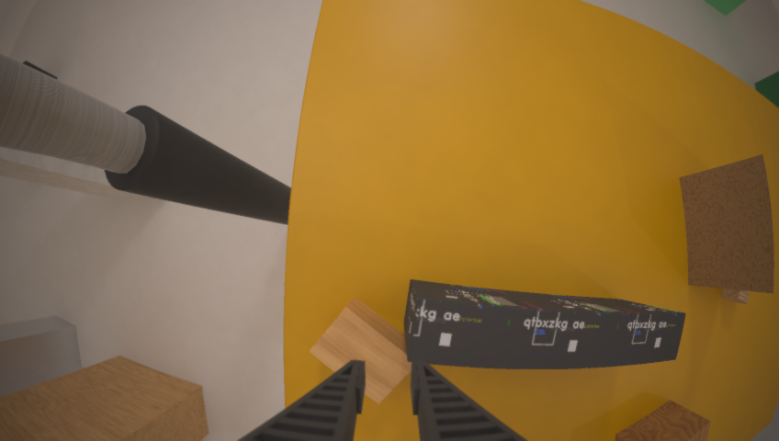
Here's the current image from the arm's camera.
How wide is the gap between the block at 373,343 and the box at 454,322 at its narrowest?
8 mm.
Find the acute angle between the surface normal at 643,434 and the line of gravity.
90°.
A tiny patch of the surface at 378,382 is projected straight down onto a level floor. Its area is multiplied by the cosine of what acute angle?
0°.
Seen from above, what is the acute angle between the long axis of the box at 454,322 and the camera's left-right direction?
8°.
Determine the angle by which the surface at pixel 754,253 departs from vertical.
0°.
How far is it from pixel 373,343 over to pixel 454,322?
66 mm.
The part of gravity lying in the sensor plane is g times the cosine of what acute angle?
85°.
